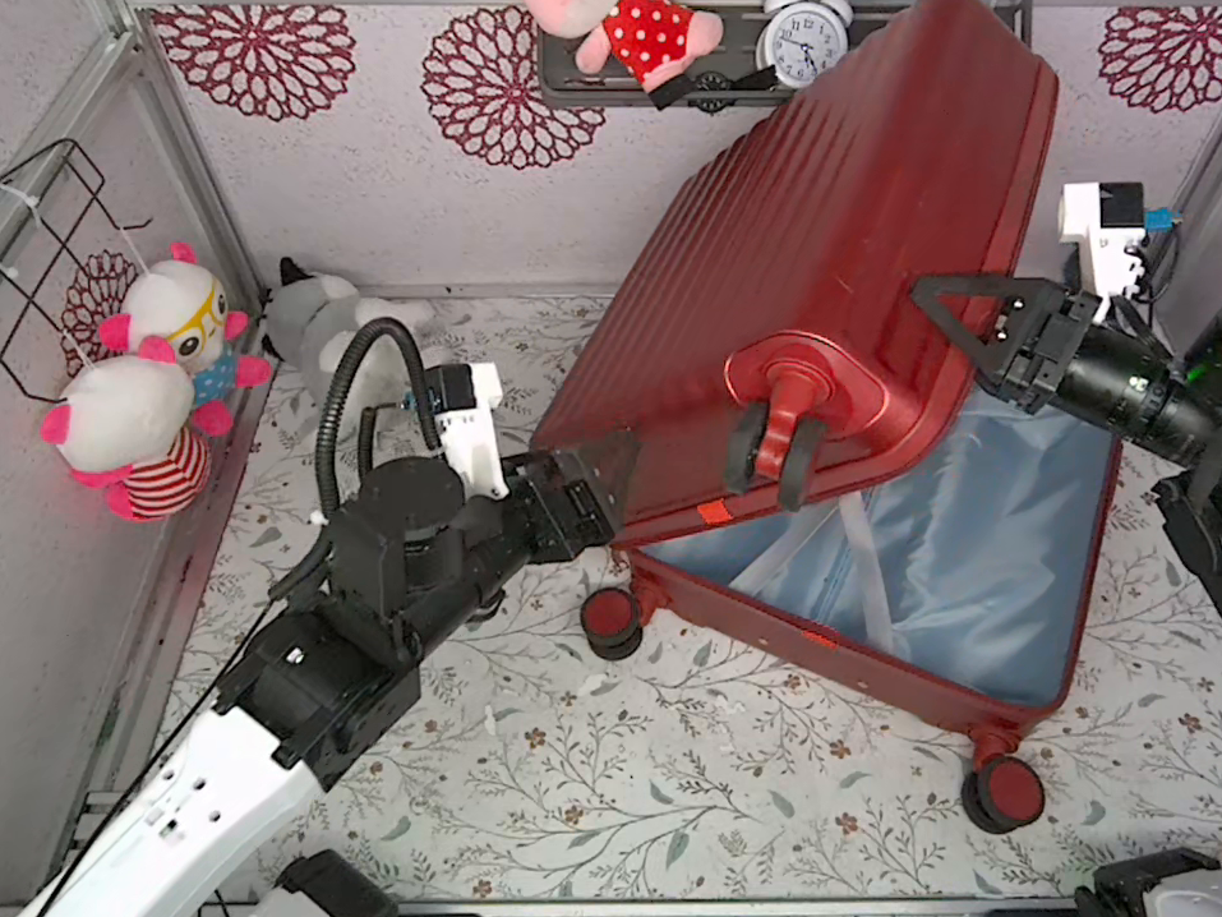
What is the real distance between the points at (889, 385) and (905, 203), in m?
0.13
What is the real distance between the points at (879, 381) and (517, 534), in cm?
25.5
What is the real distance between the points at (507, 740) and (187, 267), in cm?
57.3
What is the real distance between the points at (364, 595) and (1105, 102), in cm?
97.6
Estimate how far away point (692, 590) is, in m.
0.84
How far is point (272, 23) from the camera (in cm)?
99.3
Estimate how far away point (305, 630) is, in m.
0.54
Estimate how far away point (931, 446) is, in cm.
57.7
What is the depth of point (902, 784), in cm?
85.0
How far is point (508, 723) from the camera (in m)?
0.89
